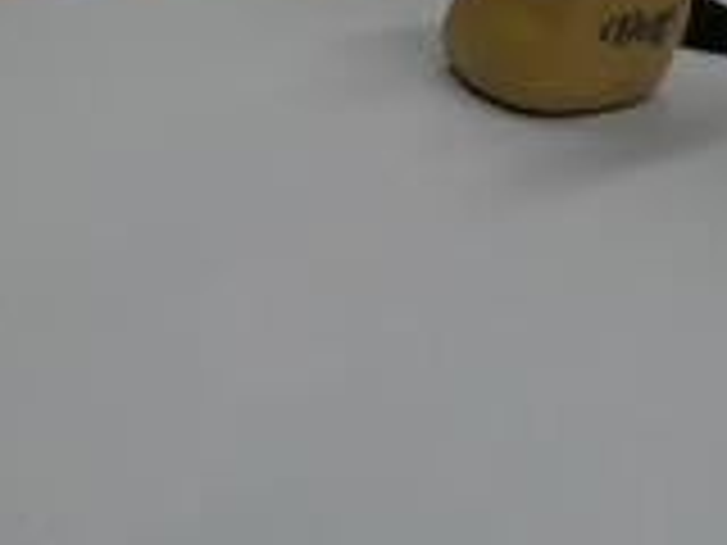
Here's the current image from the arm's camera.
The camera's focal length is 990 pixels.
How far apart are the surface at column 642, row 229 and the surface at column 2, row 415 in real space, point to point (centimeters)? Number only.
19.3
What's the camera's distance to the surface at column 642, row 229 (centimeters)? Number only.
30.2
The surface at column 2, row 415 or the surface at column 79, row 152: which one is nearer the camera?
surface at column 2, row 415
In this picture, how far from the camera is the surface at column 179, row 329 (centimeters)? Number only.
22.9
